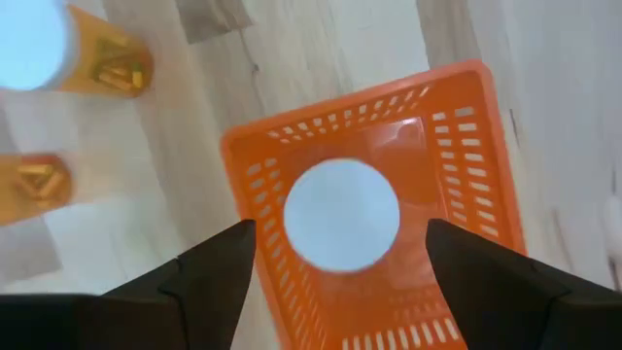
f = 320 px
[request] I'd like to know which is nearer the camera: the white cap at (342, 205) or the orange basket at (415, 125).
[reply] the white cap
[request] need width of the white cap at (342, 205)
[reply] 4 centimetres
